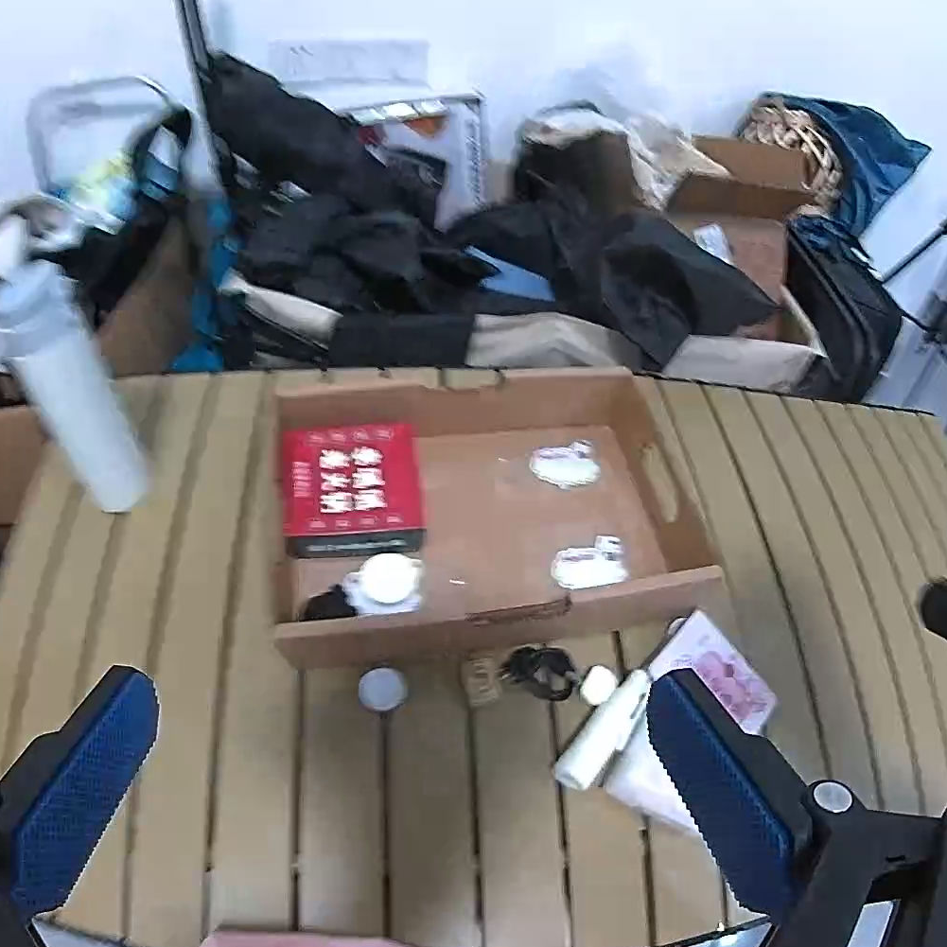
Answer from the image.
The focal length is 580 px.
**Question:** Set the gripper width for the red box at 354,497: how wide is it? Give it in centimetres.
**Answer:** 10.4

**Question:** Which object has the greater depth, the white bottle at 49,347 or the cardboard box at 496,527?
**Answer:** cardboard box

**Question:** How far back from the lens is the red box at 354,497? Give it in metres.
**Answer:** 0.444

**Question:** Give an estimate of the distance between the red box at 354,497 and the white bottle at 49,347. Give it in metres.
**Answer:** 0.250

